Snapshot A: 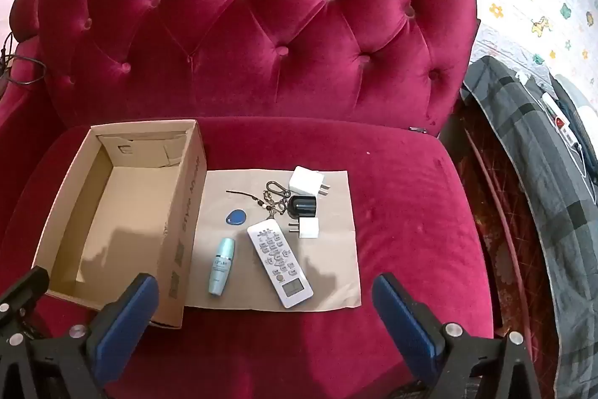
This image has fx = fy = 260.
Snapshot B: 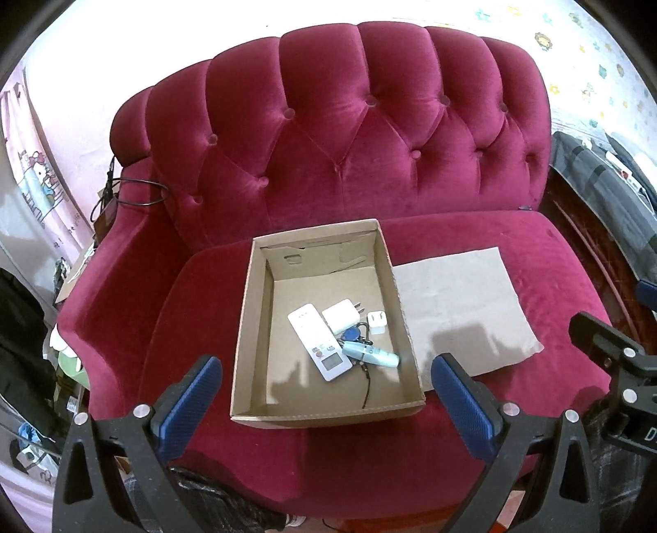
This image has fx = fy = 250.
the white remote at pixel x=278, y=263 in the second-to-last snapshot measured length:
5 inches.
